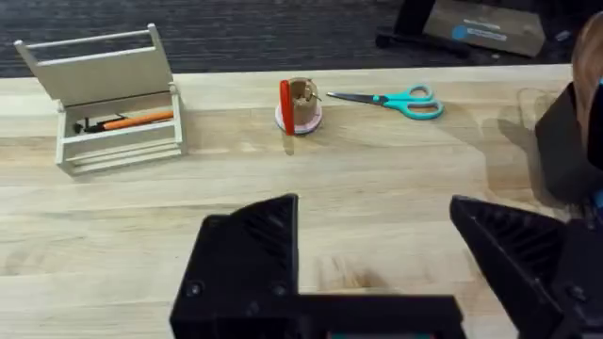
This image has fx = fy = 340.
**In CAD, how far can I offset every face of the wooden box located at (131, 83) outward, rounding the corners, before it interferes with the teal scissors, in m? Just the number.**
0.25

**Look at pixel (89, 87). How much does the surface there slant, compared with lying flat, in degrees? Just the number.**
81

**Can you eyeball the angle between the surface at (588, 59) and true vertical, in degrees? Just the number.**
44

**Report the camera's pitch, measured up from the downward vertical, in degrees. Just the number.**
28

